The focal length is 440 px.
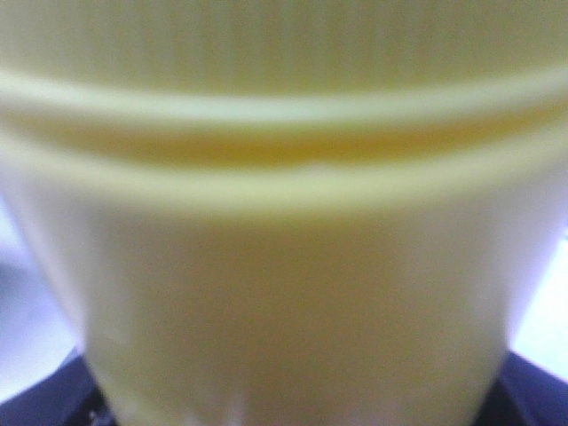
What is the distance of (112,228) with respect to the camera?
0.29m

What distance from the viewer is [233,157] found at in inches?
13.42

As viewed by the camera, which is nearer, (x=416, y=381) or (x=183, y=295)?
(x=416, y=381)

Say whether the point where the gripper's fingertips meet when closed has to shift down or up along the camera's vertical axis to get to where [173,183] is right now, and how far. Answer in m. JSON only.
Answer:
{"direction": "up", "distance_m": 0.046}

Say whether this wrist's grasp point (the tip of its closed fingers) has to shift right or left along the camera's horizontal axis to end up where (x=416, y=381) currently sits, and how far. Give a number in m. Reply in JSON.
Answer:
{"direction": "right", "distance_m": 0.019}

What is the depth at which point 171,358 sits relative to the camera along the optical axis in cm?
8.1

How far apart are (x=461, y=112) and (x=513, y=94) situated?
0.171 feet

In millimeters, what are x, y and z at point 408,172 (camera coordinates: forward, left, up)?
(333, -97, 23)

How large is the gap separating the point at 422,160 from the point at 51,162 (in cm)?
28.1

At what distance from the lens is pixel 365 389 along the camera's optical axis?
0.09 m

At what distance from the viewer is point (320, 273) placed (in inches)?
10.51

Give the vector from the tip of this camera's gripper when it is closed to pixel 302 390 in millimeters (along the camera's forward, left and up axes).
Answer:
(93, -7, -58)

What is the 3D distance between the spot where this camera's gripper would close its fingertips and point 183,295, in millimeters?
157

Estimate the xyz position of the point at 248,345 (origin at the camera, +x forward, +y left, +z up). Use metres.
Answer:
(0.232, 0.018, -0.076)

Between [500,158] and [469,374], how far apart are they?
0.786 ft

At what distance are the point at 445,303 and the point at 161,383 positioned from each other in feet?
0.81

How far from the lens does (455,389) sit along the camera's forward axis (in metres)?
0.07

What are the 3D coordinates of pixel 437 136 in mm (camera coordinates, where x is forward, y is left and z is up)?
(354, -125, 54)

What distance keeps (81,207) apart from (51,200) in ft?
0.08

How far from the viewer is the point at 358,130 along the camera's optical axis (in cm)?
35.5

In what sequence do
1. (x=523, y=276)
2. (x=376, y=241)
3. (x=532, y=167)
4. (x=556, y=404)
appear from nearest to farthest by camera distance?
(x=556, y=404)
(x=376, y=241)
(x=523, y=276)
(x=532, y=167)

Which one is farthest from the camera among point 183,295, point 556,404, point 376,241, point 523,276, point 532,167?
point 532,167

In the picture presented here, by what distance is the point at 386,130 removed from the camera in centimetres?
35.4

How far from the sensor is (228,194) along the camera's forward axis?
0.31 m

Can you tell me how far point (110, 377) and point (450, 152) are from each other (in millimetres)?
305

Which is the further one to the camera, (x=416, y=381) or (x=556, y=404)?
(x=556, y=404)

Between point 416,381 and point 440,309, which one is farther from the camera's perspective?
point 440,309
